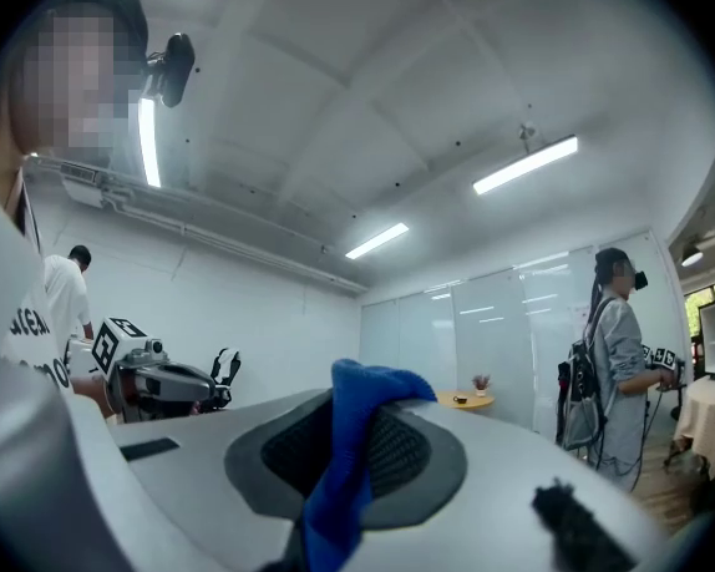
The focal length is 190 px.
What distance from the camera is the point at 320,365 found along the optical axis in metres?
3.599

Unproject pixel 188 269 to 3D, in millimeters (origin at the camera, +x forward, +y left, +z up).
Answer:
(2492, 2828, 302)

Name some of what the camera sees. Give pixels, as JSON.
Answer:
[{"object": "cloth", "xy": [348, 467]}]

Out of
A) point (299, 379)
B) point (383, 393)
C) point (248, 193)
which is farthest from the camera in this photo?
point (299, 379)

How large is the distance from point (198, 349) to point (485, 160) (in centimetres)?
509.6

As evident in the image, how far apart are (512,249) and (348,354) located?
3719 mm

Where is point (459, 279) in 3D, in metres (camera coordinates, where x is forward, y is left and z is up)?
(2.883, -1.678, 0.113)

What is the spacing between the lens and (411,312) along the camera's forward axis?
3413 mm

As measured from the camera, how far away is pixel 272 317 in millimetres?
3258

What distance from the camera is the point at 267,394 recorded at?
9.237 ft

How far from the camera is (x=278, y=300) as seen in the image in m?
3.415

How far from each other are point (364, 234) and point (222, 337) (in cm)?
334.2

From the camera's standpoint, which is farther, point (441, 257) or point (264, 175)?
point (441, 257)

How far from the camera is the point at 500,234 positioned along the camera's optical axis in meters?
2.507

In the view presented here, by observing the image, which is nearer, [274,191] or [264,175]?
[264,175]

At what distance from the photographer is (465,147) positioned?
6.640ft

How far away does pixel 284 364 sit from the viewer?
3162 millimetres

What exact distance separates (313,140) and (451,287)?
303.8 centimetres
